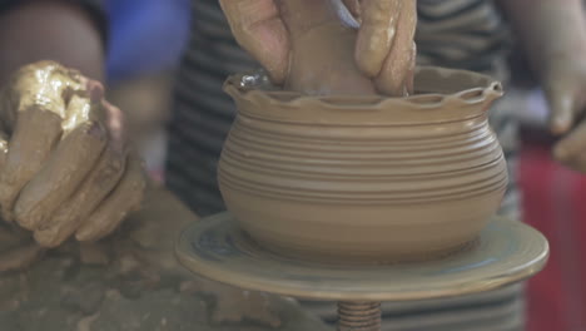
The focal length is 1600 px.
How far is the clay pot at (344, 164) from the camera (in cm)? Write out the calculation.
Edge pixels: (217, 175), (506, 164)
Physical size ~ 18.0 cm
Size in the image = sqrt((506 - 217)**2 + (175 - 164)**2) = 289 px
Depth = focal length * physical size / size in the image = 1600 * 18.0 / 289 = 99.7 cm
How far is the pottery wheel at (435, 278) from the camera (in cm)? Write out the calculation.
Edge pixels: (176, 255), (547, 260)
Physical size ~ 23.0 cm
Size in the image = sqrt((547 - 176)**2 + (260 - 255)**2) = 371 px
Depth = focal length * physical size / size in the image = 1600 * 23.0 / 371 = 99.2 cm
